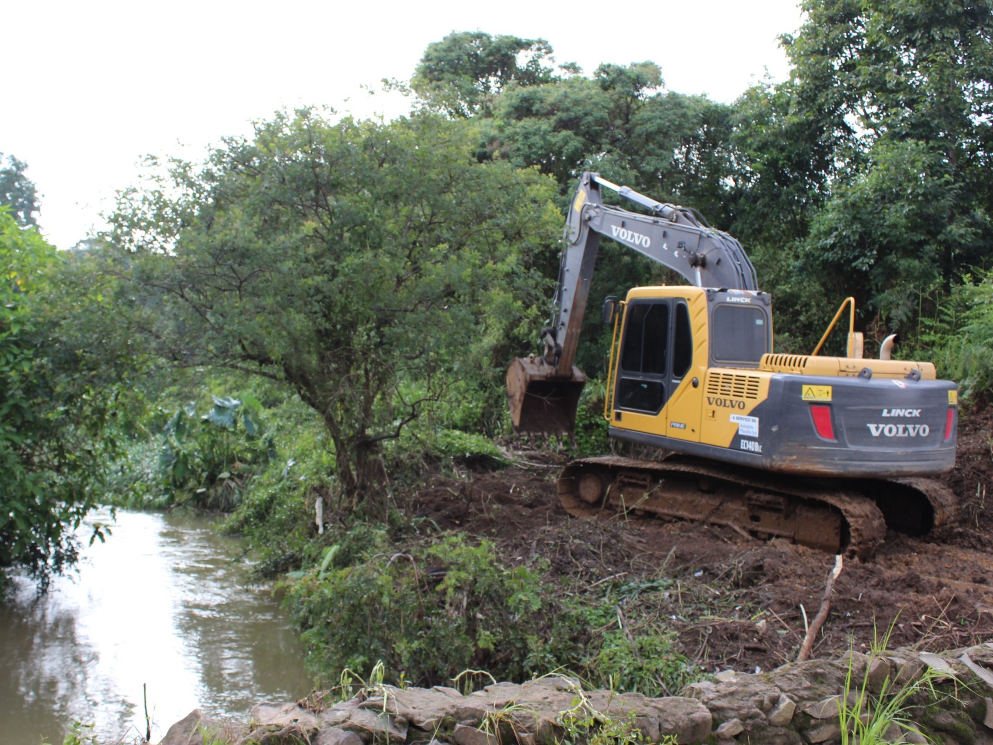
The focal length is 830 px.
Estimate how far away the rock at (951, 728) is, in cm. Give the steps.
Opposite edges: (927, 714), (975, 739)
True size ≈ 25.5 cm
Size in pixels = √((975 - 927)² + (739 - 714)²) = 54 px
Distance = focal length · true size / size in pixels = 830 · 25.5 / 54 = 391.9 cm
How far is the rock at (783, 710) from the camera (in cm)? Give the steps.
Opposite edges: (790, 698), (772, 726)
True size ≈ 14.9 cm
Size in pixels = √((790 - 772)² + (726 - 698)²) = 33 px
Distance = focal length · true size / size in pixels = 830 · 14.9 / 33 = 374.8 cm
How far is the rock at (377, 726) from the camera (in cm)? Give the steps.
Opposite edges: (340, 724), (405, 741)
True size ≈ 25.9 cm
Size in pixels = √((405 - 340)² + (741 - 724)²) = 67 px
Distance = focal length · true size / size in pixels = 830 · 25.9 / 67 = 320.9 cm
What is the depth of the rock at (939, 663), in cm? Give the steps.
Opposite edges: (919, 651), (954, 678)
True size ≈ 21.5 cm
Size in pixels = √((954 - 919)² + (678 - 651)²) = 44 px
Distance = focal length · true size / size in pixels = 830 · 21.5 / 44 = 405.6 cm
